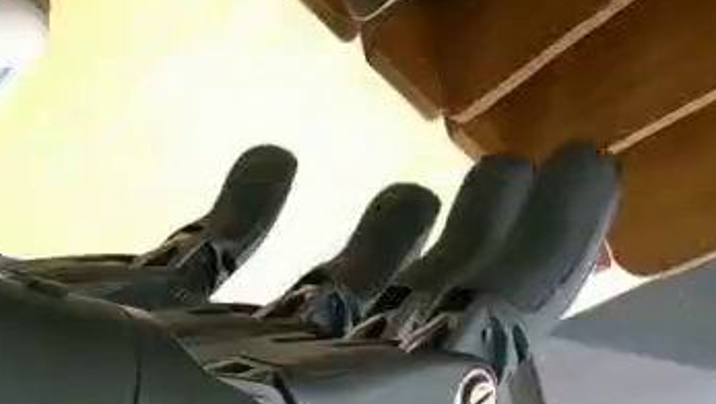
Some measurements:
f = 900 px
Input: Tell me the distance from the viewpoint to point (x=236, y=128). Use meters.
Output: 0.375
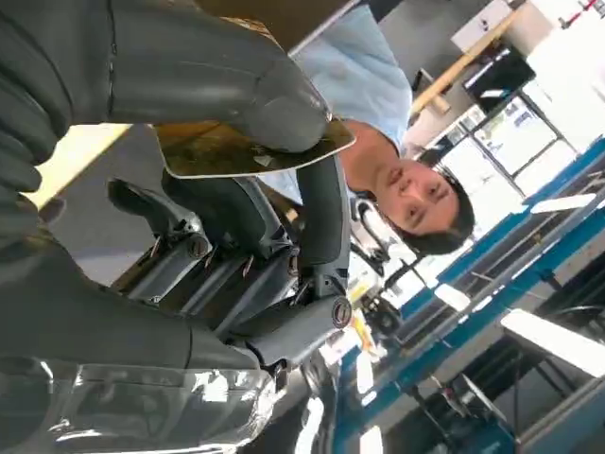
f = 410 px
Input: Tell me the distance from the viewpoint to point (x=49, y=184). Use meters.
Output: 0.623
